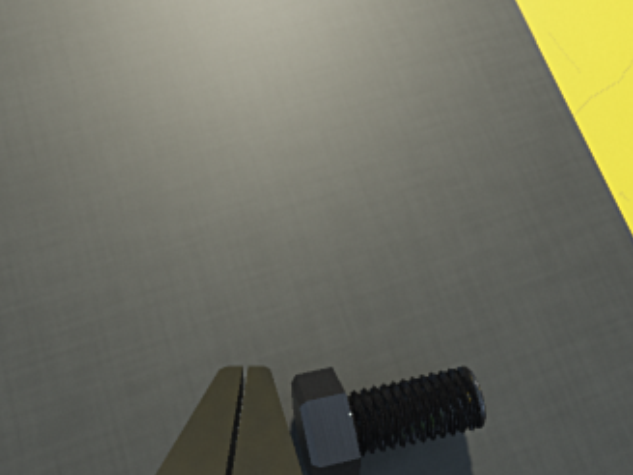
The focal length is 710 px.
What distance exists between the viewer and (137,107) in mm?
259

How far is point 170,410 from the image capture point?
232mm

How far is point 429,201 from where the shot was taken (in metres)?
0.261

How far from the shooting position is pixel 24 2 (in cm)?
26.6

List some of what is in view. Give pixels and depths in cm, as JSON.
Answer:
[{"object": "bolt", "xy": [377, 419], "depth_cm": 21.6}]

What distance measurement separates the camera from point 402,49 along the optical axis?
277 millimetres
